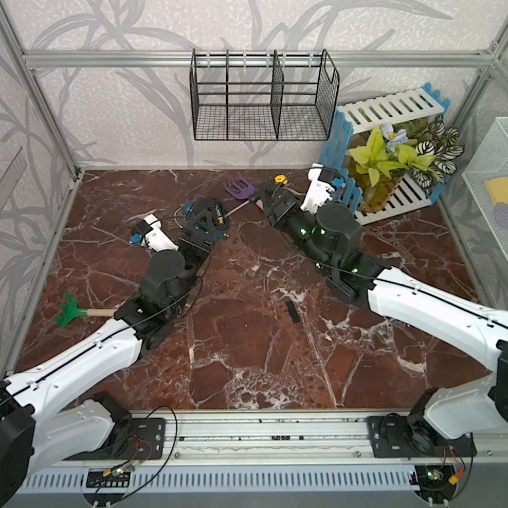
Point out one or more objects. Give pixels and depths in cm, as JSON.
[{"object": "black battery cover", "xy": [292, 312], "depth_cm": 93.1}, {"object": "green potted plant", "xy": [422, 151], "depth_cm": 89.9}]
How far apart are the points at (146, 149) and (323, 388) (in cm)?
84.4
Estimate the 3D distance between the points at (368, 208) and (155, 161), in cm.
68.9
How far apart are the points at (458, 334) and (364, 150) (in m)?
0.52
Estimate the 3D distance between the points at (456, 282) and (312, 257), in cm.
56.3
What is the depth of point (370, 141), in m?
0.91
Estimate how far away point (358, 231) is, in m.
0.57
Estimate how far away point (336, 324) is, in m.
0.91
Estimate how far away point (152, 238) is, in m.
0.70
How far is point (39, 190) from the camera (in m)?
1.08
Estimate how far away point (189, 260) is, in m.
0.68
